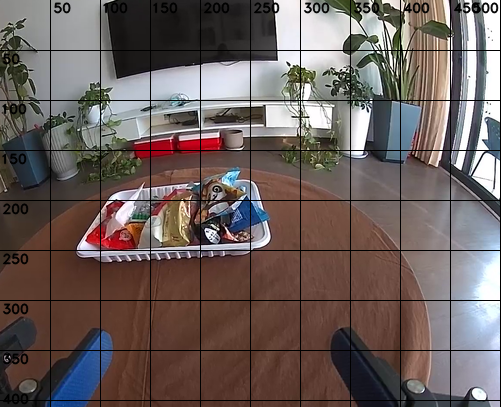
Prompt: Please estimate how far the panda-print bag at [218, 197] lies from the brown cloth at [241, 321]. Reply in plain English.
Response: In the real scene, the panda-print bag at [218, 197] and the brown cloth at [241, 321] are separated by 171mm, point to point.

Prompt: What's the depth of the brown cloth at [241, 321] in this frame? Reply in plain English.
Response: The camera sees the brown cloth at [241, 321] at a depth of 262mm.

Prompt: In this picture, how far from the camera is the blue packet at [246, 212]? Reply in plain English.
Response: The range from the camera to the blue packet at [246, 212] is 381mm.

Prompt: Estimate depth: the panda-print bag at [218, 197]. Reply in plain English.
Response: The panda-print bag at [218, 197] appears at a camera distance of 364mm.

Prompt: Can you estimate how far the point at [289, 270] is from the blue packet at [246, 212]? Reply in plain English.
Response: The point at [289, 270] lies at a distance from the blue packet at [246, 212] of about 104mm.

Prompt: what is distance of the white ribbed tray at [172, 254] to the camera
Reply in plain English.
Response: The white ribbed tray at [172, 254] appears at a camera distance of 336mm.

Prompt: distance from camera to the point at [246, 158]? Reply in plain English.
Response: The picture puts the point at [246, 158] at a depth of 1990mm.

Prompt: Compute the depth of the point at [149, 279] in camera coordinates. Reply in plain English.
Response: The camera's distance to the point at [149, 279] comes out to 313mm.

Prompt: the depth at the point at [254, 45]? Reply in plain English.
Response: From the lens, the point at [254, 45] is about 1858mm away.

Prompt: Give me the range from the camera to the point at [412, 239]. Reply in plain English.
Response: From the look of it, the point at [412, 239] is 1189mm from the camera.

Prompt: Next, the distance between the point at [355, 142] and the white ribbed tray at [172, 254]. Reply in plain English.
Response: From the point at [355, 142] to the white ribbed tray at [172, 254] it is 1968mm.

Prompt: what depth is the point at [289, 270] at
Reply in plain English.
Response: The camera is separated from the point at [289, 270] by 330mm.

